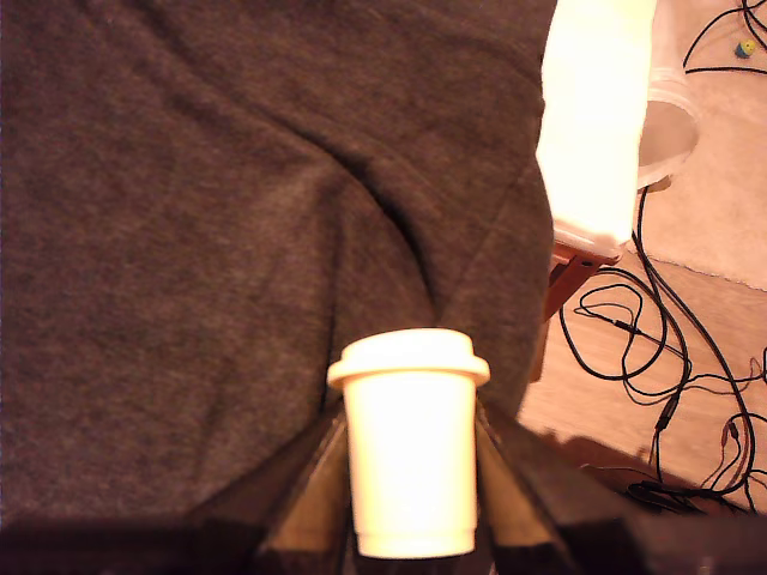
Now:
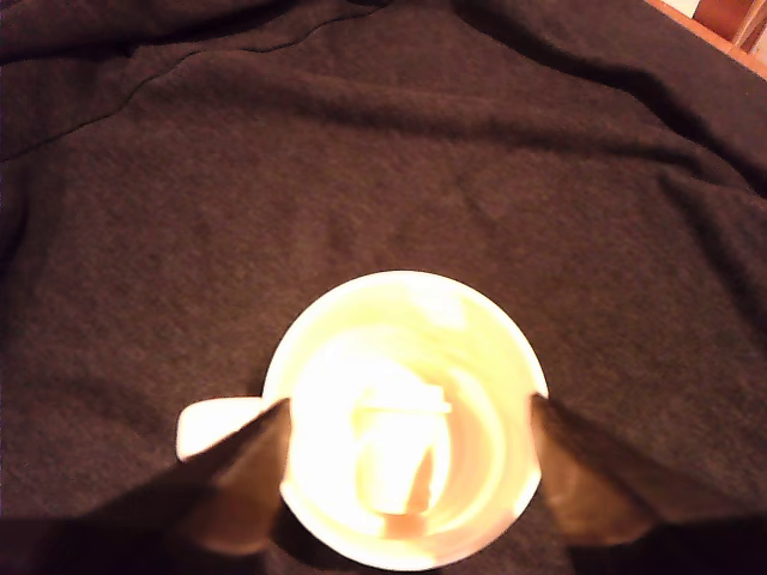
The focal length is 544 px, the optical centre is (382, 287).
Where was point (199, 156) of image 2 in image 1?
out of view
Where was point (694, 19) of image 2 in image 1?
out of view
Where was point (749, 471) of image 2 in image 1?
[110, 175]
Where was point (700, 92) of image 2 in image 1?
out of view
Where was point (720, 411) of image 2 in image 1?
[79, 133]
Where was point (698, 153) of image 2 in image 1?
out of view
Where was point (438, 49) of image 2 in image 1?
out of view
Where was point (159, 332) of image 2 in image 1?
out of view
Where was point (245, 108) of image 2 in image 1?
out of view
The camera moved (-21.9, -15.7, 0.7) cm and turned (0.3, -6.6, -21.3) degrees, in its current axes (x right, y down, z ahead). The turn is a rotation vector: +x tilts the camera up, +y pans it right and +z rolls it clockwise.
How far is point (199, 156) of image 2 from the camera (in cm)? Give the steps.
In image 1: out of view, so can't triangulate
Estimated depth ≈ 26.0 cm
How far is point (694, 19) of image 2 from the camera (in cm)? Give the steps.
In image 1: out of view, so can't triangulate
Estimated depth ≈ 34.5 cm
